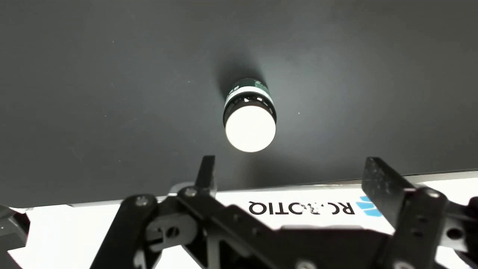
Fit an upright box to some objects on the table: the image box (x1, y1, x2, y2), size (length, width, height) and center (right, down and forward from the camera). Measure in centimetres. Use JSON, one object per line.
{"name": "bottle with white cap", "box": [223, 78, 277, 152], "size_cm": [5.8, 5.5, 11.9], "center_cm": [1.2, -3.4, 34.4]}

